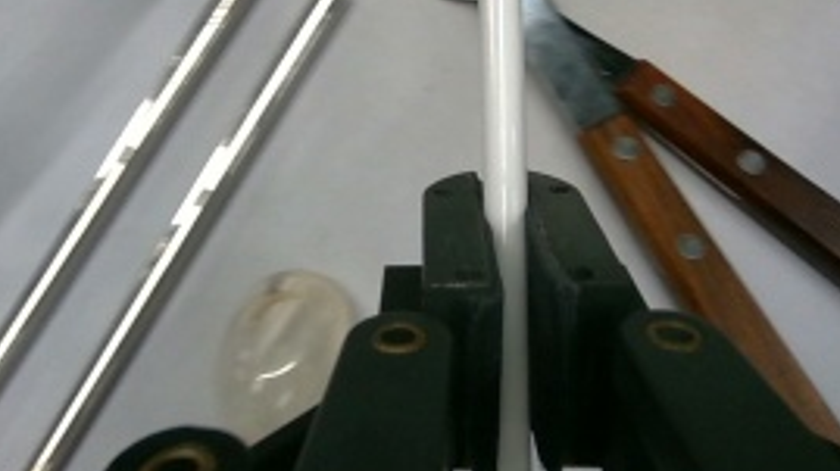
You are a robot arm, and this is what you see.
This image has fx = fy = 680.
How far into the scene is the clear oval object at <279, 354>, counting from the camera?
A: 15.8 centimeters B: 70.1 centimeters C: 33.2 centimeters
A
